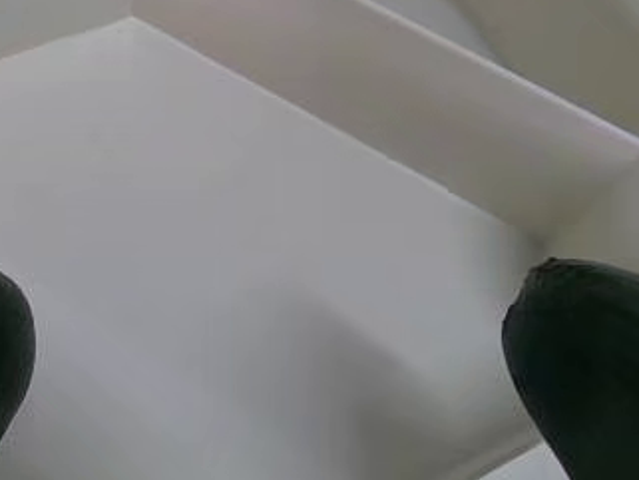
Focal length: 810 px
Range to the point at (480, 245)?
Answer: 6.1 inches.
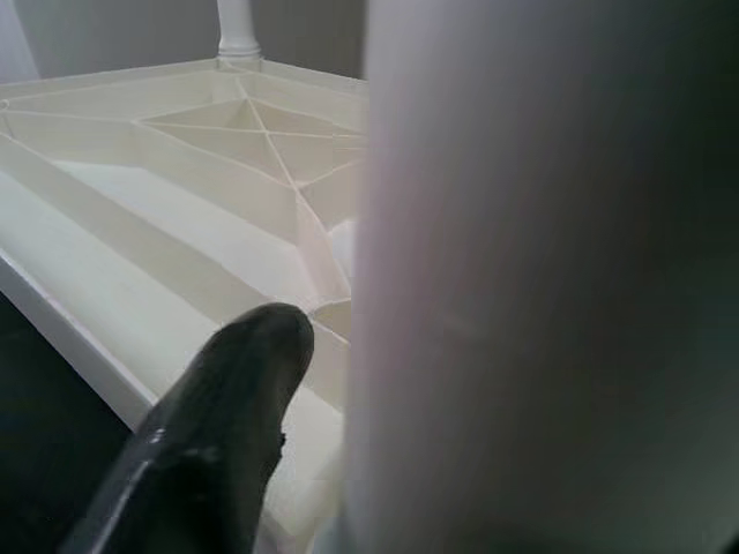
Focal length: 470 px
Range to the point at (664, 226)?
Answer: 2.4 inches.
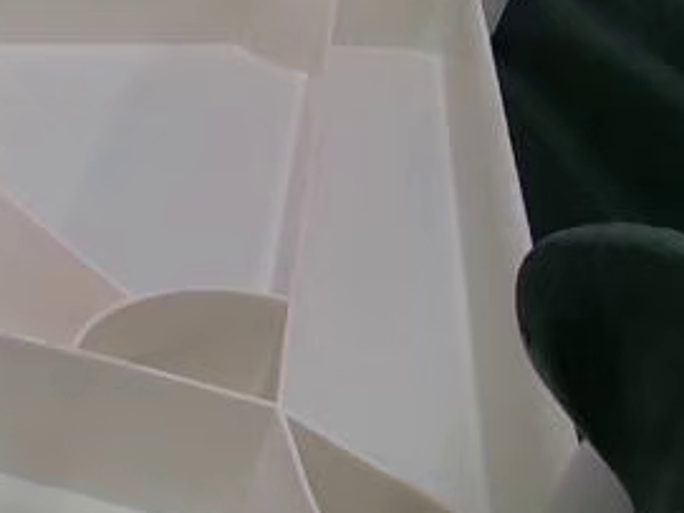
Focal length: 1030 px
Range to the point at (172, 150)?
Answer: 10.0 inches.
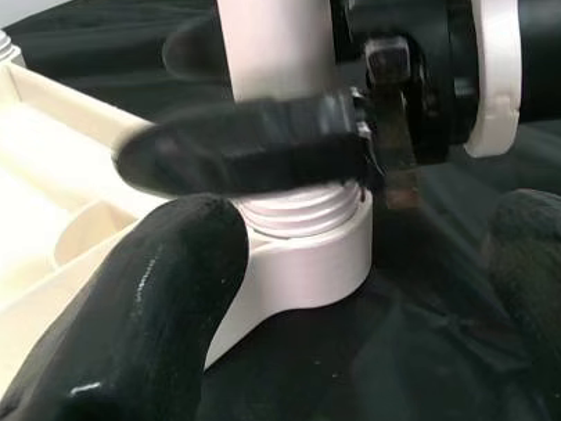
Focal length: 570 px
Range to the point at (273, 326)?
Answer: 8.1 inches.
